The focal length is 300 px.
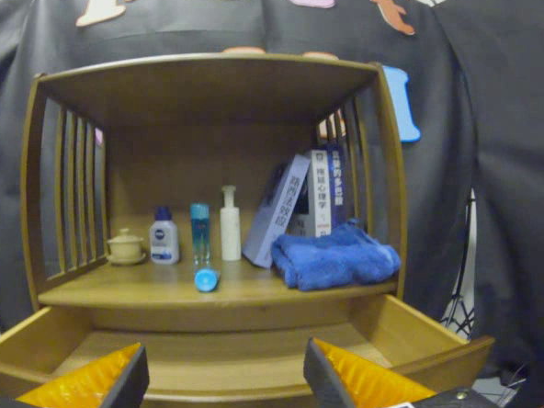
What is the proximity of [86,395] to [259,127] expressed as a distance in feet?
2.44

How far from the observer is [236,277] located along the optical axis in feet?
1.61

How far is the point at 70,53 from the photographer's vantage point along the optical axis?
667mm

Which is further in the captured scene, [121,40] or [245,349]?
[121,40]

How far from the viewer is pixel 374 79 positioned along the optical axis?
463mm

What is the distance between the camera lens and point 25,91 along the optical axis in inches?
23.40

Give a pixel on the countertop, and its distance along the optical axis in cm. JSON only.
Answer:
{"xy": [149, 287], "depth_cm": 41.5}

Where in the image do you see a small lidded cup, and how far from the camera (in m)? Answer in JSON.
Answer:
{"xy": [126, 248], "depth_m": 0.571}

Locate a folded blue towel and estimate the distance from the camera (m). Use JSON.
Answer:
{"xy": [334, 257], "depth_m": 0.399}

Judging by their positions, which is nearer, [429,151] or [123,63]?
[123,63]

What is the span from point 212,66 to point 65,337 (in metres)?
0.54

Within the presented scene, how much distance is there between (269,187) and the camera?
0.70m

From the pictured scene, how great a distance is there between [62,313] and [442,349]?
0.52 metres

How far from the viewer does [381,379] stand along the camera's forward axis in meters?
0.09

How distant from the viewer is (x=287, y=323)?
502mm

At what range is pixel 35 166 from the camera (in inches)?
13.31

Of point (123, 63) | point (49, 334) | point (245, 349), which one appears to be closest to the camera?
point (49, 334)

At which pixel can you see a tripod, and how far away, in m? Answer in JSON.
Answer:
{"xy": [460, 313], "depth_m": 1.074}

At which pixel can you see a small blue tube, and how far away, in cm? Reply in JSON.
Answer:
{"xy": [207, 278], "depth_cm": 39.2}

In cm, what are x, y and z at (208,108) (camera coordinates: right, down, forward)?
(-12.9, -23.5, 60.4)

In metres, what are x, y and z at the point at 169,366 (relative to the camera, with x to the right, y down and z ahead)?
(-0.139, 0.262, 0.349)

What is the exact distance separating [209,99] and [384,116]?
32.7 cm
